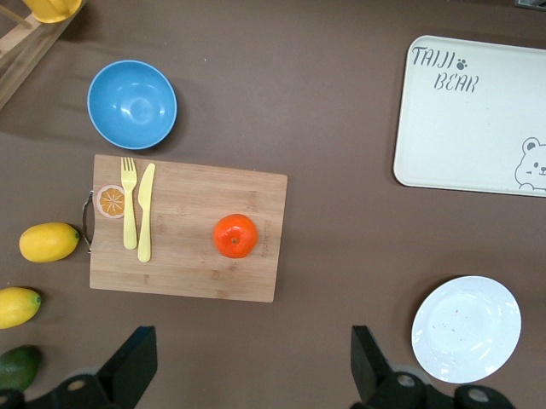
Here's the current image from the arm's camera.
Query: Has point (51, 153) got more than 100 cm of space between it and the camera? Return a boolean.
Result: False
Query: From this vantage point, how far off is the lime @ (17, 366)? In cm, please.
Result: 56
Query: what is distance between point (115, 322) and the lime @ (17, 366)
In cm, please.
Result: 16
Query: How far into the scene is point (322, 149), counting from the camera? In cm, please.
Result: 60
